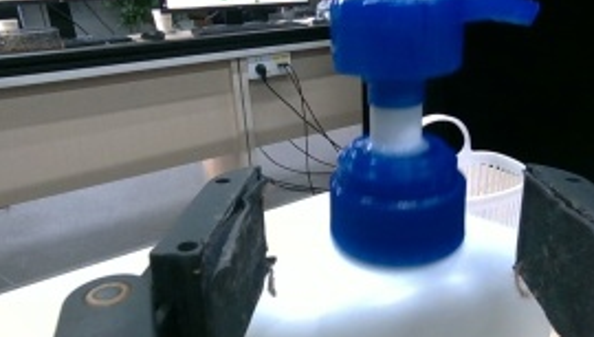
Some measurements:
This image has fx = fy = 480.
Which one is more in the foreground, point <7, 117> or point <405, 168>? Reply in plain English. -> That's point <405, 168>.
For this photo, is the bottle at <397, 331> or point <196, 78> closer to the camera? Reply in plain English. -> The nearer one is the bottle at <397, 331>.
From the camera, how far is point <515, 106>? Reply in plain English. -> Estimated at 1.31 metres.
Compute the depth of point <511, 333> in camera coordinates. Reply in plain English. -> Approximately 0.11 metres.
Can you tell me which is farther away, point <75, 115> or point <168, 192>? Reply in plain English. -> I'd go with point <168, 192>.
